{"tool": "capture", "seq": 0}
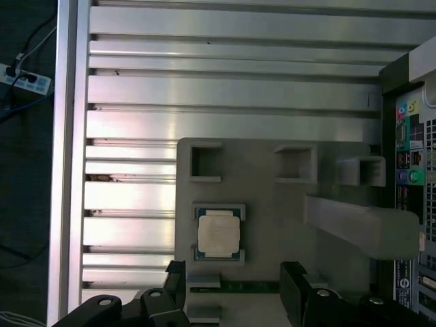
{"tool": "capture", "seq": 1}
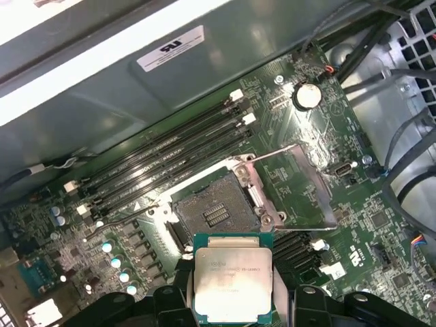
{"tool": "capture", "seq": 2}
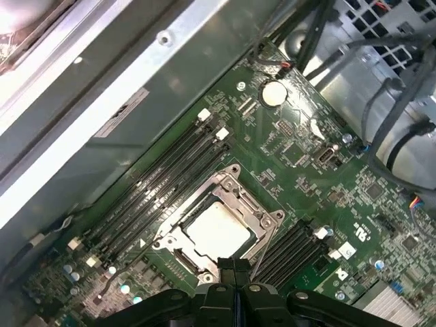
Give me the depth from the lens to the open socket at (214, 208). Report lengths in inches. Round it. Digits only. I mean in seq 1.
9
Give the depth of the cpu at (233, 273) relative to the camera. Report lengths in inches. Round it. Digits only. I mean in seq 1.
6
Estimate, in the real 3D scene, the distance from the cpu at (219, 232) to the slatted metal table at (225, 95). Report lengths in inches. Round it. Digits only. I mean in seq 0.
6
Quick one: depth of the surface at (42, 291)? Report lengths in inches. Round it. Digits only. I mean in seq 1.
9
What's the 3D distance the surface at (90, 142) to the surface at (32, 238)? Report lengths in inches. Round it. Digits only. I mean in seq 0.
41
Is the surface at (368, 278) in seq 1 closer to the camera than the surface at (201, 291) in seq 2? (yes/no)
No.
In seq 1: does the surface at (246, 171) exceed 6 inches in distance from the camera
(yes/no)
Yes.
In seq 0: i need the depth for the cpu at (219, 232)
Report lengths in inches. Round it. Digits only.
11
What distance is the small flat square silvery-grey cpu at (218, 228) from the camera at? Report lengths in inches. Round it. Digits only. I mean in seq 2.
9
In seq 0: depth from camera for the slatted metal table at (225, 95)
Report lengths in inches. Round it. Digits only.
12
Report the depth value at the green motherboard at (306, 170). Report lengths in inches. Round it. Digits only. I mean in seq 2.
9
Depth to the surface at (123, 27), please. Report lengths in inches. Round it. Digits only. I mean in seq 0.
12
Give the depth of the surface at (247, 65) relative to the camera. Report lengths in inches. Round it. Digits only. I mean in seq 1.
8
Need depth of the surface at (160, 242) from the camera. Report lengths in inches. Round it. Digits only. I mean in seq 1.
9
